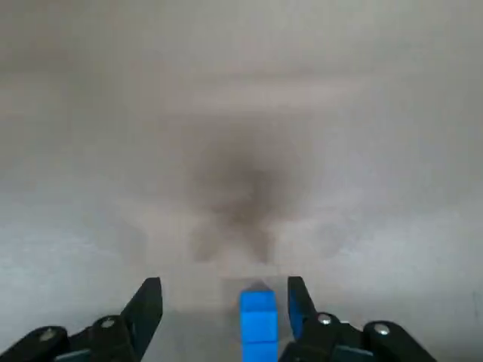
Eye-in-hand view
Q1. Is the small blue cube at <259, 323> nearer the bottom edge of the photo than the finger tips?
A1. Yes.

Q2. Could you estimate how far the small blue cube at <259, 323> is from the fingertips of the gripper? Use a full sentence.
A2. Measured from the fingertips, the small blue cube at <259, 323> is 2.8 cm away.

